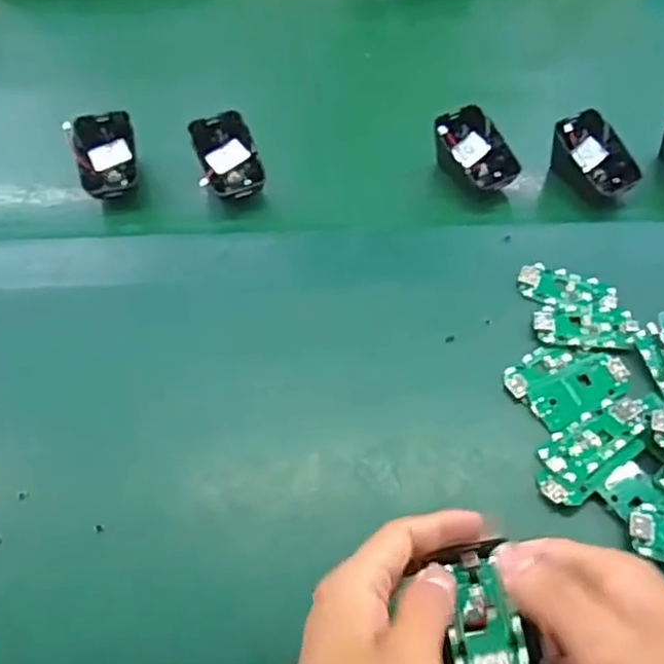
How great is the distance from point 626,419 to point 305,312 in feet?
0.707

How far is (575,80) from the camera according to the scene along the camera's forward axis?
785mm

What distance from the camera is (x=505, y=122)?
2.589 ft

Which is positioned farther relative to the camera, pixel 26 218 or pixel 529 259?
pixel 26 218

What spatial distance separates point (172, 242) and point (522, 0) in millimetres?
497

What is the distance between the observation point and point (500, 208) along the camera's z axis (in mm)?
512

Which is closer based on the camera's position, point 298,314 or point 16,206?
point 298,314

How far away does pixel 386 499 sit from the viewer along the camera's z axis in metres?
0.375

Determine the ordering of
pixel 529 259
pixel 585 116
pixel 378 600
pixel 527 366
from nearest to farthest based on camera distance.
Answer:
pixel 378 600 < pixel 527 366 < pixel 529 259 < pixel 585 116

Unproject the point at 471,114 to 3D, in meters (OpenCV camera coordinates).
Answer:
(0.107, -0.164, 0.524)

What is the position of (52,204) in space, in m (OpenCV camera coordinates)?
(-0.213, -0.097, 0.547)

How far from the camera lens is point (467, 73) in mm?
772

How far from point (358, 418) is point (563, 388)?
0.125m

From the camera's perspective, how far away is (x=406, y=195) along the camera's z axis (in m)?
0.530

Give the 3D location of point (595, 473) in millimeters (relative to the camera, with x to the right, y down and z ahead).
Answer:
(147, 79, 366)

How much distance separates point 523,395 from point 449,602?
16.5 cm

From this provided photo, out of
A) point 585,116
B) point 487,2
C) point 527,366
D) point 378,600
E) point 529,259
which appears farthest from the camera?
point 487,2

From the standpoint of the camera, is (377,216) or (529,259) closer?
(529,259)

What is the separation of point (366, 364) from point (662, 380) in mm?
181

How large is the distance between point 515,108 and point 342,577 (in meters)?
0.661

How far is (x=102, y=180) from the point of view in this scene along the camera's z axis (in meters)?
0.536

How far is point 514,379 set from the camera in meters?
0.410

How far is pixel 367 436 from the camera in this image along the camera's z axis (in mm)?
399
